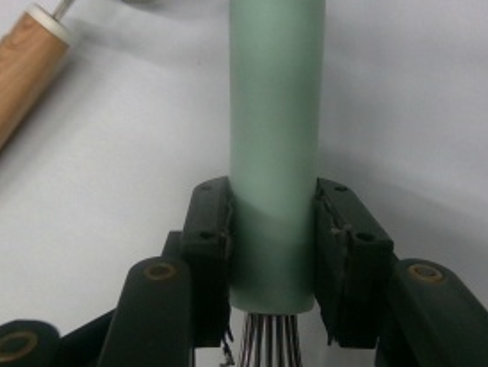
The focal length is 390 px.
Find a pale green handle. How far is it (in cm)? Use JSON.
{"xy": [276, 6], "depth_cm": 8.3}
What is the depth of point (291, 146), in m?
0.088
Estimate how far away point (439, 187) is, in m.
0.131
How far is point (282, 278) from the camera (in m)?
0.093
